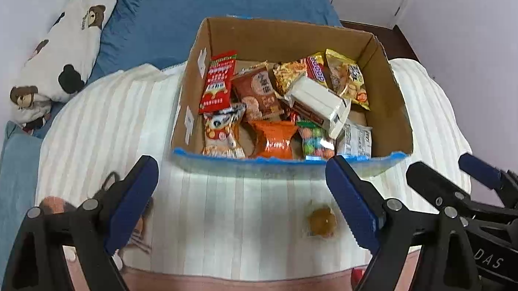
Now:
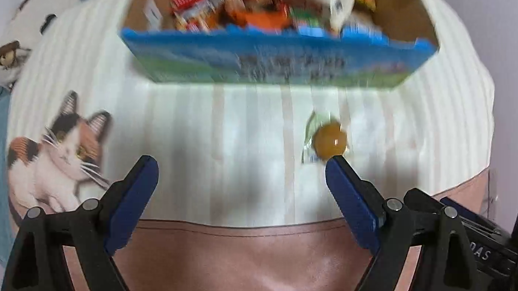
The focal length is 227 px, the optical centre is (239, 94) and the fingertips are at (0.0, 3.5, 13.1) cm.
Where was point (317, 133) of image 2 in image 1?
[313, 215]
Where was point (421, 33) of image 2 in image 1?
[401, 140]
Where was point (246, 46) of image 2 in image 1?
[266, 165]
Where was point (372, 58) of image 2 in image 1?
[358, 166]
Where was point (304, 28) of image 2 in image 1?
[308, 139]
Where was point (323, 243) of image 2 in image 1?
out of view
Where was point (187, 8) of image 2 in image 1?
[215, 113]
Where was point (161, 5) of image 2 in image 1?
[193, 109]
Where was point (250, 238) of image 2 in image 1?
[260, 288]
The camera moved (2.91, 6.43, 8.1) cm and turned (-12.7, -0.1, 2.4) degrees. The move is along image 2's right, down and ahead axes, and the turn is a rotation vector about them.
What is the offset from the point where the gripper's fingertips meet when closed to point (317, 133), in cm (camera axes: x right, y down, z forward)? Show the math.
In image 1: (313, 215)
Lens distortion: too large to triangulate
Depth by eye ≈ 23.8 cm
Right of the camera ≈ 8.6 cm
Down from the camera ≈ 4.3 cm
From the fingertips = (right, down, depth) − fingertips = (8.6, 4.3, 23.8) − (0.0, 3.5, 13.1) = (8.6, 0.8, 10.7) cm
Between the fingers? no
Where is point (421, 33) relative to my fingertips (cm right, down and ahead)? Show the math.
In image 1: (401, 140)
Lens distortion: too large to triangulate
Depth by eye ≈ 19.6 cm
Right of the camera ≈ 21.4 cm
Down from the camera ≈ -7.2 cm
From the fingertips = (right, down, depth) − fingertips = (21.4, -7.2, 19.6) − (0.0, 3.5, 13.1) = (21.4, -10.7, 6.5) cm
Between the fingers? no
